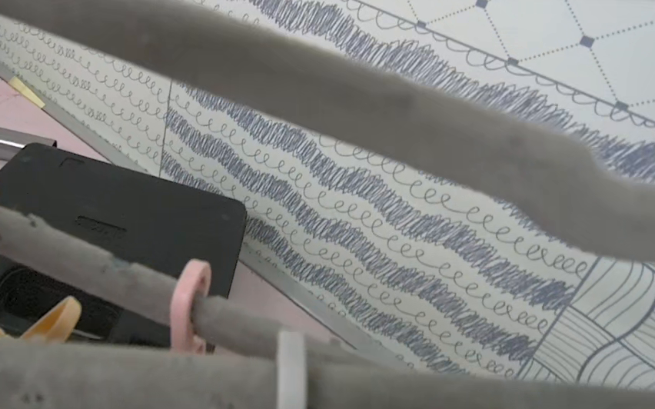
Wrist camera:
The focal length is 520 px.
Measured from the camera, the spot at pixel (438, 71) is 402 mm away.
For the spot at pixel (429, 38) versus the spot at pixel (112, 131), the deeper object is the spot at pixel (112, 131).
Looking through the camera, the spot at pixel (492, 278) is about 444 mm away.
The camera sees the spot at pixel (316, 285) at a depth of 542 mm.
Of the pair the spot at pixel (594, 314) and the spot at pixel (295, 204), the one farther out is the spot at pixel (295, 204).
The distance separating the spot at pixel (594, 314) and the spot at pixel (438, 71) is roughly 197 mm.
